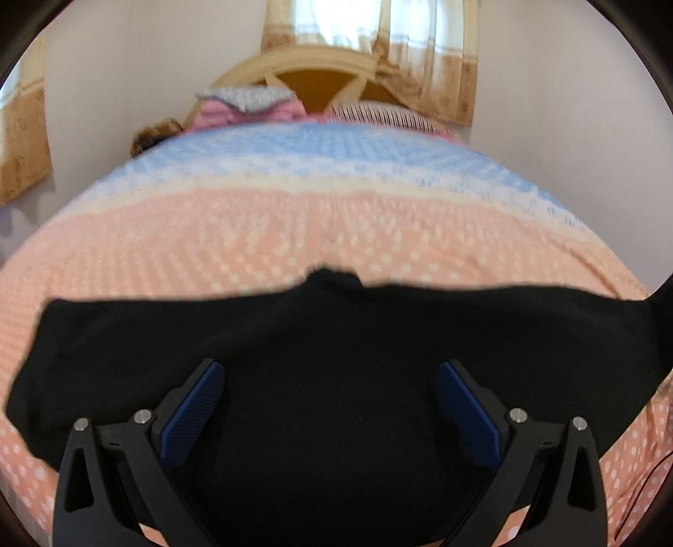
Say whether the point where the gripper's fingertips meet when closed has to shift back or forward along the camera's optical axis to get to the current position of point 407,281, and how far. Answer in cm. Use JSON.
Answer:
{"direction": "forward", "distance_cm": 6.3}

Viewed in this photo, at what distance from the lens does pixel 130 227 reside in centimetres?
26.8

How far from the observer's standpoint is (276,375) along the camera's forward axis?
0.12 m

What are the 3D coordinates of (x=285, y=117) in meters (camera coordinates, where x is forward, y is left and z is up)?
(1.085, 0.217, 0.855)

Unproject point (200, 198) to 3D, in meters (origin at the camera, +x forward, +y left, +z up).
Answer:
(0.323, 0.184, 0.127)

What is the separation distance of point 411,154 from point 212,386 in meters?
0.71

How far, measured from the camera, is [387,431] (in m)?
0.10

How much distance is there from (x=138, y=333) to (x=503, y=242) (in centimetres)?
37.2

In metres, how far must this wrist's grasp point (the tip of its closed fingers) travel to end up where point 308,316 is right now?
0.03

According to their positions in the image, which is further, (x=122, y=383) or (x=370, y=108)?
(x=370, y=108)

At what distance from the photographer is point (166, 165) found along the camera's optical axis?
19.63 inches

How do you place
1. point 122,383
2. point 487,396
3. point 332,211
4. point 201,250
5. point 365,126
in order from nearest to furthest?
point 487,396, point 122,383, point 201,250, point 332,211, point 365,126

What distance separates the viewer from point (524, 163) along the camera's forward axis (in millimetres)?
1433

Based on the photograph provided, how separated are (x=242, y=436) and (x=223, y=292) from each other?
0.387 ft

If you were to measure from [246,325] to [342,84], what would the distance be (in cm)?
175.1

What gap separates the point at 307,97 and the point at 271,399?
1.77m

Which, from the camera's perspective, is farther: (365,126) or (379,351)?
(365,126)

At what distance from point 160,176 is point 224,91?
0.99 m

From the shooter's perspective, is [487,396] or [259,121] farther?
[259,121]

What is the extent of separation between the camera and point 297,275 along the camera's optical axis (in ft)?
0.68

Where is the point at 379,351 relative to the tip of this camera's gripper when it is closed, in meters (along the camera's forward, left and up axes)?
(0.004, -0.028, 0.000)

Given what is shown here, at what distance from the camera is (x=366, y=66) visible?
1193 mm

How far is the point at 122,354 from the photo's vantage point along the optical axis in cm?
12.8

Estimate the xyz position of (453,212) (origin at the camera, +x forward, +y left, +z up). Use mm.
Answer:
(315, -172, 103)

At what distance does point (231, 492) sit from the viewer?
0.260ft

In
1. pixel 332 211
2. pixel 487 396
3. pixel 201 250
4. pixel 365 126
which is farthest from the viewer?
pixel 365 126

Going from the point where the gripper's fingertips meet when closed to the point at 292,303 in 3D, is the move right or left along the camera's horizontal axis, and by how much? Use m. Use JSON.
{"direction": "left", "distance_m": 0.022}
